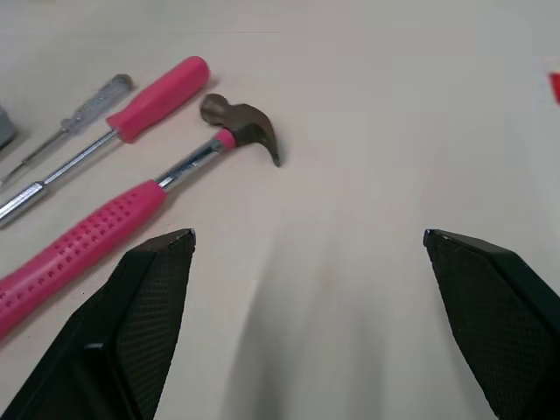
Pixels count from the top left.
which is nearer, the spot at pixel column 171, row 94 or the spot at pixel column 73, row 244 spot at pixel column 73, row 244
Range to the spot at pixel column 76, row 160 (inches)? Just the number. 8.2
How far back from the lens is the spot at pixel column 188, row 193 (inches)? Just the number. 6.8
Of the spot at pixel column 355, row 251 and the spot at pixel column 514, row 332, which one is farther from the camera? spot at pixel column 355, row 251
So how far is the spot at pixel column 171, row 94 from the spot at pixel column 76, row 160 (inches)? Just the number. 2.9
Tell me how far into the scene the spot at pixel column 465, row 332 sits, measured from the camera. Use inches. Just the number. 3.2
